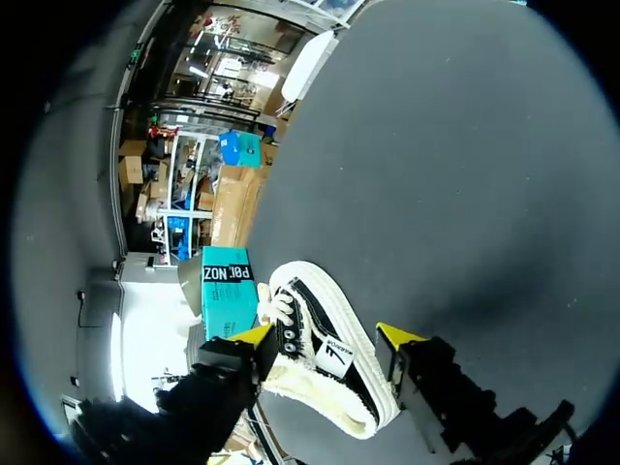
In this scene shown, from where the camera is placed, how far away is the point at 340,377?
16.5 centimetres

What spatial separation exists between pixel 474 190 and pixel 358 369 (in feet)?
0.631

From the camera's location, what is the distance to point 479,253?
0.121m

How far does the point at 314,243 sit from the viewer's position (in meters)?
0.303

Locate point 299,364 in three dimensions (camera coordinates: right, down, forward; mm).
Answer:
(-21, 105, 159)

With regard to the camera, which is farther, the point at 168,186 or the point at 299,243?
the point at 168,186

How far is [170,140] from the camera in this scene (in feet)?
5.601

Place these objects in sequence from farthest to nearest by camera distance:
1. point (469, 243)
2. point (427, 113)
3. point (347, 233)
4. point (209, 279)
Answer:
point (209, 279), point (347, 233), point (427, 113), point (469, 243)

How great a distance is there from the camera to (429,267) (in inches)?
6.19

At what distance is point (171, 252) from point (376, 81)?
145.63 inches

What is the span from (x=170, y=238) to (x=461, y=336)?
3.602 metres

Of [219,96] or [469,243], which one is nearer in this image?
[469,243]

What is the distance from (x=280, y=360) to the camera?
0.518 feet

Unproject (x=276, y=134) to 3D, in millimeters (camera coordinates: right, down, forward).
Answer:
(-505, -1227, 1936)

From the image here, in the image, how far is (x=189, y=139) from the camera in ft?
5.902

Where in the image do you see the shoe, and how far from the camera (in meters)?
(321, 359), 0.172 meters

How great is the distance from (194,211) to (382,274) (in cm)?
299.7

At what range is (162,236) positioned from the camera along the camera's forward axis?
2558 millimetres
